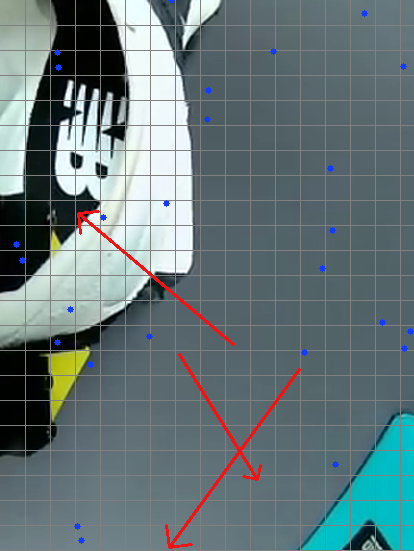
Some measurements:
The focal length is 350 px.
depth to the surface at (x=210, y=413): 24.9 cm
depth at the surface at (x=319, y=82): 22.0 cm
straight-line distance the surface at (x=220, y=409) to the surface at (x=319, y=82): 25.4 cm
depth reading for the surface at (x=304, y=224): 23.6 cm
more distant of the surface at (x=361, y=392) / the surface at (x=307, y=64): The surface at (x=361, y=392)
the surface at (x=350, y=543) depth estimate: 24.2 cm
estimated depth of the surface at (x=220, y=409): 25.0 cm
